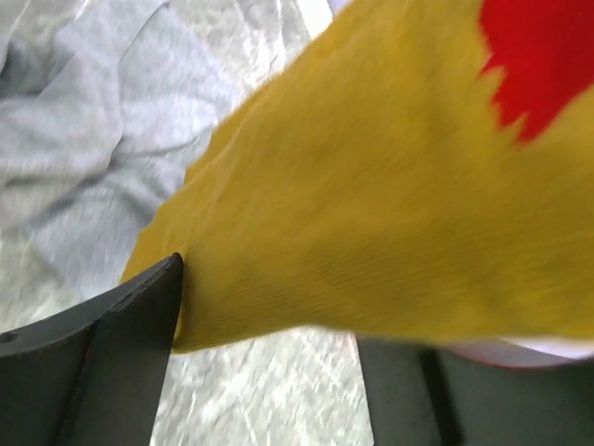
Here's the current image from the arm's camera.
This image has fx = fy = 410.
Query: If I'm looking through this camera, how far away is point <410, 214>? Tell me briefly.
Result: Roughly 0.083 m.
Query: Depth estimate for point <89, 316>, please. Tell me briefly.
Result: Around 0.088 m.
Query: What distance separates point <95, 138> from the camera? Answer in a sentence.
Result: The depth is 0.219 m.
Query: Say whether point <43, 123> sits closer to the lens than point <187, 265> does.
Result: No
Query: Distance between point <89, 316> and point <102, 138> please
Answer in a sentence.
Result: The distance is about 0.164 m.
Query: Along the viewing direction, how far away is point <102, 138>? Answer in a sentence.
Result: The depth is 0.223 m.
